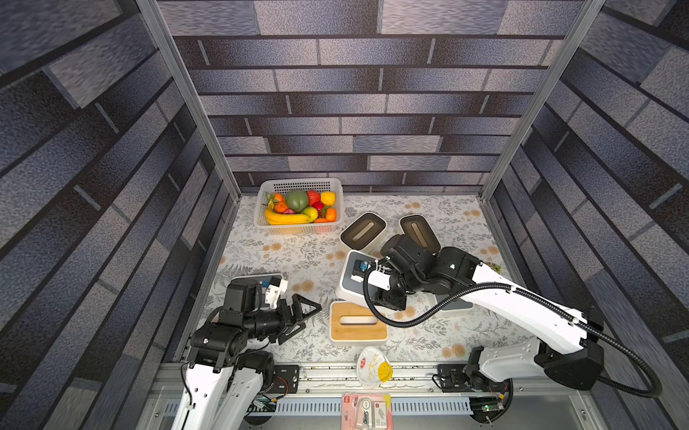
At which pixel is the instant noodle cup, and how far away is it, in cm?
(374, 369), 69.1 cm
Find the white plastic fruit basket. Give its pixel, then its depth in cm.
(284, 205), 110.0 cm
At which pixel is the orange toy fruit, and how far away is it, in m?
(331, 214), 1.085 m
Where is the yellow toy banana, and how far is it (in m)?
(273, 218), 1.020 m
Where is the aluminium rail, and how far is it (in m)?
(407, 373), 0.781 m
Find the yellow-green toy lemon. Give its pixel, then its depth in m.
(311, 211), 1.061 m
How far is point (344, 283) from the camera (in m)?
0.66
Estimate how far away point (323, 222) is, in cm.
106.6
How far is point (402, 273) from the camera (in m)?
0.53
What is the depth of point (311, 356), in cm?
79.9
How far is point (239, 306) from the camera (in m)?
0.52
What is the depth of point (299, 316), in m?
0.57
